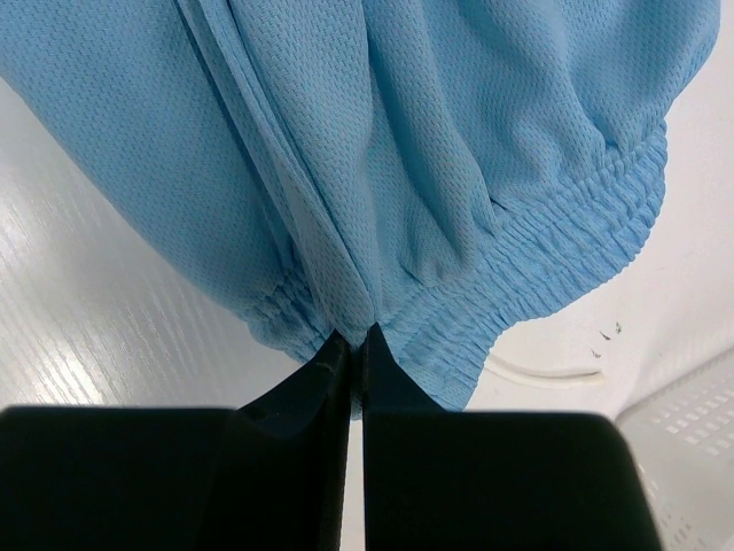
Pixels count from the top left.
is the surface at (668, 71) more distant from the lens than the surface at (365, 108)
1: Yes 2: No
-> 1
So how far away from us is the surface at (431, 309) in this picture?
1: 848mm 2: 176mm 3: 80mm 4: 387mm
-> 2
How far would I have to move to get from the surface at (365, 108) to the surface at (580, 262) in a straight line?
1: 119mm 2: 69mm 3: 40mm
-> 1
